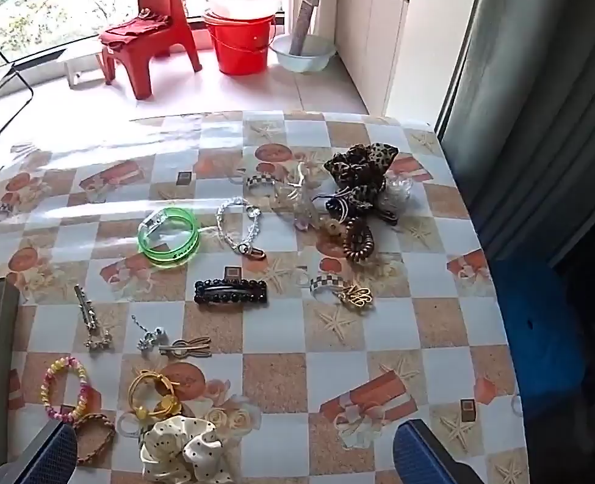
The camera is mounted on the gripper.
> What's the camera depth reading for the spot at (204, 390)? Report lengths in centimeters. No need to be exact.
The image puts the spot at (204, 390) at a depth of 35 centimeters.
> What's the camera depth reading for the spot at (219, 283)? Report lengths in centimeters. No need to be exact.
The image puts the spot at (219, 283) at a depth of 41 centimeters.
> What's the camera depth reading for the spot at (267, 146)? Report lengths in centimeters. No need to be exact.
The image puts the spot at (267, 146) at a depth of 56 centimeters.
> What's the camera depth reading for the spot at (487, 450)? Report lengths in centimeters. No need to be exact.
The image puts the spot at (487, 450) at a depth of 33 centimeters.
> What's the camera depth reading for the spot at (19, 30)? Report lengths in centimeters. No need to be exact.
The image puts the spot at (19, 30) at a depth of 159 centimeters.
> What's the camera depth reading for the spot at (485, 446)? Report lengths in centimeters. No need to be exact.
The image puts the spot at (485, 446) at a depth of 33 centimeters.
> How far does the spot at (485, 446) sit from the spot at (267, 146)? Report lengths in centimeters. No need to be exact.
The vector from the spot at (267, 146) to the spot at (485, 446) has a length of 49 centimeters.
